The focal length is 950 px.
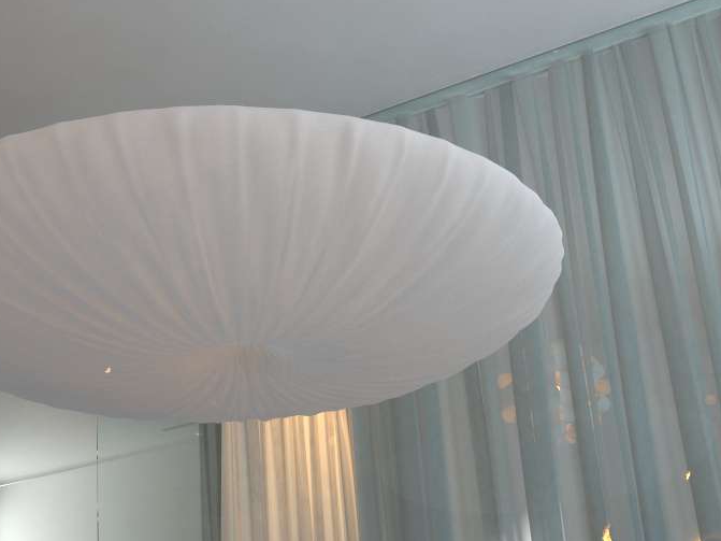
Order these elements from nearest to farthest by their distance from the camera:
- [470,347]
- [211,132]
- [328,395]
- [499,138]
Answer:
1. [211,132]
2. [470,347]
3. [328,395]
4. [499,138]

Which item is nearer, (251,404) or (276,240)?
(276,240)

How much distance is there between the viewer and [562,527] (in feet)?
9.19

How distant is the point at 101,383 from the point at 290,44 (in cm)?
156

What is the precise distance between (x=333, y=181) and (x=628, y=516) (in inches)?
65.3

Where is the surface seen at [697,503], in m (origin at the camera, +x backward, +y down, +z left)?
(-2.64, 0.67, -0.98)

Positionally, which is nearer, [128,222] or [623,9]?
[128,222]

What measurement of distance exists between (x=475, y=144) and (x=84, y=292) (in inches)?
77.4

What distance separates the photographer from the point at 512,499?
291 centimetres

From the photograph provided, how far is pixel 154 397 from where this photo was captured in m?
2.22

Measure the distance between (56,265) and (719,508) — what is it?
193 centimetres

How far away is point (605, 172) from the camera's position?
3.13m

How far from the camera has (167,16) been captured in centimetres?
311

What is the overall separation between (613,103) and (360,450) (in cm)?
144

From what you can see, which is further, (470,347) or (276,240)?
(470,347)

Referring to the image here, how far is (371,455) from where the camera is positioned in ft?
10.5

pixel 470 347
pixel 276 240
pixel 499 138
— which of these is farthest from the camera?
pixel 499 138

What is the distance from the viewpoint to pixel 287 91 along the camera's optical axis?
3506mm

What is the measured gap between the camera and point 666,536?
2.65 metres

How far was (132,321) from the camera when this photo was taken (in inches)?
71.1

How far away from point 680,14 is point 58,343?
2314 mm

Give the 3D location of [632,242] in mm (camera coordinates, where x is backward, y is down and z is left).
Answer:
(-3004, -91, -864)

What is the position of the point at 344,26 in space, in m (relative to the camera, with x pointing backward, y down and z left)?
(-3.20, -0.78, 0.05)
